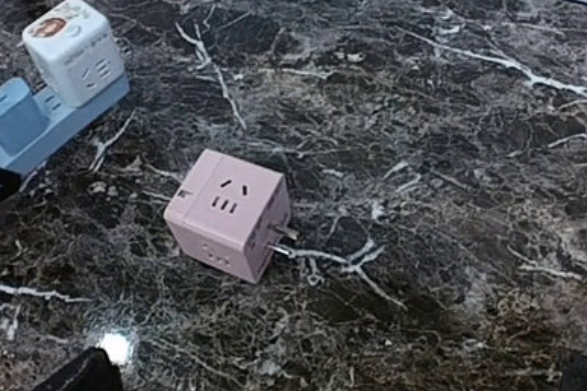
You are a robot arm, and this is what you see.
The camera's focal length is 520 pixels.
Which of right or left would make the claim 'the blue power strip @ 31,126 isn't on the gripper's ___' the truth, judging by the camera view? Answer: right
Exchanging the blue power strip @ 31,126 with the plug @ 226,217, does the plug @ 226,217 travel toward the image's right or left side? Answer: left
Measuring the gap starting at the gripper and ending at the plug @ 226,217, which direction would the ruler point, from the camera's view, left or right? Answer: left
